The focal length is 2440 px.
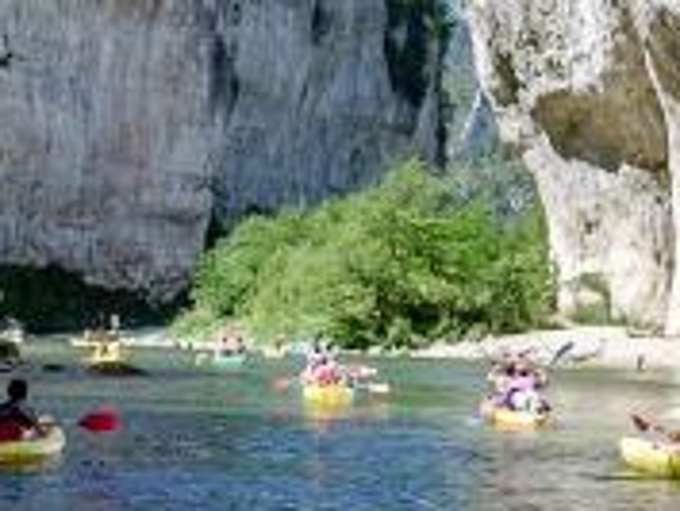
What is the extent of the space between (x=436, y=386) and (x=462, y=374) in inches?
327

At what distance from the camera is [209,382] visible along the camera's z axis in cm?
5010

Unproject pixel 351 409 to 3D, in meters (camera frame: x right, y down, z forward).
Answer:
(0.18, 2.45, 39.00)

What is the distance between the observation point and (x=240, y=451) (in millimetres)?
28064

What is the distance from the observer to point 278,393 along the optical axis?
4522 cm

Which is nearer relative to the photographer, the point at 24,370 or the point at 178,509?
the point at 178,509

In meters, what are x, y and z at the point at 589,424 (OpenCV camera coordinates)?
(3.63, 2.46, 35.81)

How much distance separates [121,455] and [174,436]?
359cm

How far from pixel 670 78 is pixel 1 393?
3933cm

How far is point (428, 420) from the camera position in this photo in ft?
117

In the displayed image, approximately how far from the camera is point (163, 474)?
24.4 meters

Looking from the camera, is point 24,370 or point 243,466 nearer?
point 243,466

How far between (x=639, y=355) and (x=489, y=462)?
145 feet

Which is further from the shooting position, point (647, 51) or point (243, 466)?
point (647, 51)

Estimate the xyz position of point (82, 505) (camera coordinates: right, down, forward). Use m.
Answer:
(-2.23, 2.17, 21.13)

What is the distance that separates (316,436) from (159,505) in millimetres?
10120

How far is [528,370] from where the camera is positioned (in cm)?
3734

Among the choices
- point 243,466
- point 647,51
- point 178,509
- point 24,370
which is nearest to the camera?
point 178,509

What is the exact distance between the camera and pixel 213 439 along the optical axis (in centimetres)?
3011

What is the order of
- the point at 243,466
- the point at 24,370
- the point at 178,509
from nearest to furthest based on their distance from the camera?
the point at 178,509
the point at 243,466
the point at 24,370

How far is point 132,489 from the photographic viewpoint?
74.4 feet

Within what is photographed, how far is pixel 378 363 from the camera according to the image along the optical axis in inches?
2663

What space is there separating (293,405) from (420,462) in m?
13.5
